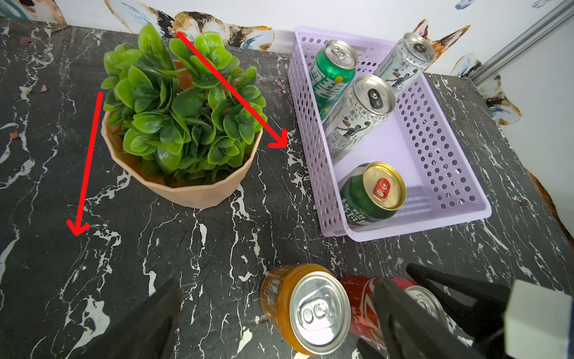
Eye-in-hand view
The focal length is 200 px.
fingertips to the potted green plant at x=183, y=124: 5.2 inches
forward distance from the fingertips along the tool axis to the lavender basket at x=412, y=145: 13.0 inches
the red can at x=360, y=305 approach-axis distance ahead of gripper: 2.8 inches
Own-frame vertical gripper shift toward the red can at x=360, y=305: down
